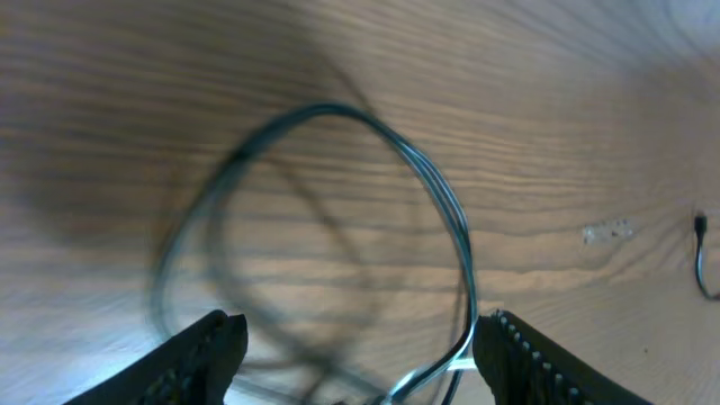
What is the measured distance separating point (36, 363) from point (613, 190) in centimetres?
39.8

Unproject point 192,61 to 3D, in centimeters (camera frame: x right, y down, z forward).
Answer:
(-7.0, -5.8, 15.0)

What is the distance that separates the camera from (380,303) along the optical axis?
0.646 feet

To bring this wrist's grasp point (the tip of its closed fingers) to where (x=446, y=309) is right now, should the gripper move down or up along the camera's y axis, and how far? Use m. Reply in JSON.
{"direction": "down", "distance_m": 0.031}

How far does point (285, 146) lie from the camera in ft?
0.557

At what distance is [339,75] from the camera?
18.4 centimetres

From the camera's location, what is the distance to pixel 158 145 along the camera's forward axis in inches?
5.64

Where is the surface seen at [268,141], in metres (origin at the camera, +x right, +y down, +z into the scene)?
(-0.043, -0.028, 0.166)

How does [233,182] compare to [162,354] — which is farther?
[233,182]

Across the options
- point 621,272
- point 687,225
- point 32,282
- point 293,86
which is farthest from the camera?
point 687,225

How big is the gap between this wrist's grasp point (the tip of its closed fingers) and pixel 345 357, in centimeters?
10.2

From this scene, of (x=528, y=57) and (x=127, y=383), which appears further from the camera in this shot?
(x=528, y=57)

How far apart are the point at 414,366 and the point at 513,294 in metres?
0.093

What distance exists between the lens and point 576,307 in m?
0.294

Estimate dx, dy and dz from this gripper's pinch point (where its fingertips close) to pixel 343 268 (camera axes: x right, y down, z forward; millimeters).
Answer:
(-9, -1, 90)

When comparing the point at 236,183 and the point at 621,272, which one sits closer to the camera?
the point at 236,183

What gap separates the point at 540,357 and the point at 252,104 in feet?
0.474

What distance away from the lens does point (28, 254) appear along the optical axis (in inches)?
4.86

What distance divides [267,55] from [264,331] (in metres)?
0.125

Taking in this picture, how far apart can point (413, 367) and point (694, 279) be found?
0.414 metres

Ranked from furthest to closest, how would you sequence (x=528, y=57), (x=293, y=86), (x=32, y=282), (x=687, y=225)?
(x=687, y=225) > (x=528, y=57) > (x=293, y=86) > (x=32, y=282)

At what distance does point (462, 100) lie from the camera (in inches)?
8.99

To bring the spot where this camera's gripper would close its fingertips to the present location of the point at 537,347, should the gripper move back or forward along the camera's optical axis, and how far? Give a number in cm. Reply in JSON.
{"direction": "back", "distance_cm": 2.2}

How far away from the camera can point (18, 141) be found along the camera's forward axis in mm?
122

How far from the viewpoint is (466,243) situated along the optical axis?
0.755 ft

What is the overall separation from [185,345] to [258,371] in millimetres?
102

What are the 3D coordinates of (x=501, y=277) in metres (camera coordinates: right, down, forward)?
(0.094, 0.050, 0.247)
